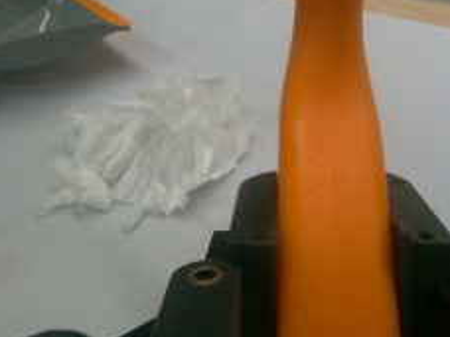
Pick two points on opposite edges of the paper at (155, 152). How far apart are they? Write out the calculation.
True size ≈ 12.7 cm
Edges: (67, 182), (247, 122)
Size in pixels = √((247 - 67)² + (182 - 122)²) = 190 px
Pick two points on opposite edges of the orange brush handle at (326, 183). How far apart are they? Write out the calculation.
True size ≈ 2.2 cm
Edges: (281, 183), (385, 183)
Size in pixels = 385 - 281 = 104 px
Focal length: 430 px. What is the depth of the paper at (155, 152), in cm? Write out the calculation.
Depth = focal length · true size / size in pixels = 430 · 12.7 / 190 = 28.7 cm
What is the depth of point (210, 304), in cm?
6.4
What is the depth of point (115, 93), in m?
0.38
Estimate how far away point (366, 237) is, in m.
0.08
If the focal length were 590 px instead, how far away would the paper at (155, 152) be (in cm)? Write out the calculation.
Depth = focal length · true size / size in pixels = 590 · 12.7 / 190 = 39.4 cm
